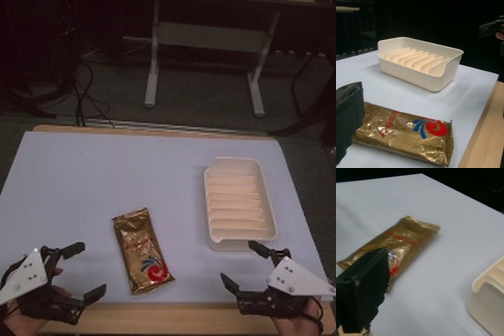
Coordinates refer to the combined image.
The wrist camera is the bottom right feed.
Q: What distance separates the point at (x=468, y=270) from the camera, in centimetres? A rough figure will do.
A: ~31 cm
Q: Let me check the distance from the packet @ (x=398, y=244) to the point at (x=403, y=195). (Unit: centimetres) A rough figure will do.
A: ~29 cm
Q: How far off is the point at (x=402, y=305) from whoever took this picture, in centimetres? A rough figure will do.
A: ~25 cm
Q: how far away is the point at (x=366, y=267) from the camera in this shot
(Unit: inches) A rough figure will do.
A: ~3 in
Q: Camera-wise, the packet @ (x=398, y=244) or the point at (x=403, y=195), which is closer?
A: The packet @ (x=398, y=244)
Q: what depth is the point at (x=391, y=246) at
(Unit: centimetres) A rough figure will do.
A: ~30 cm
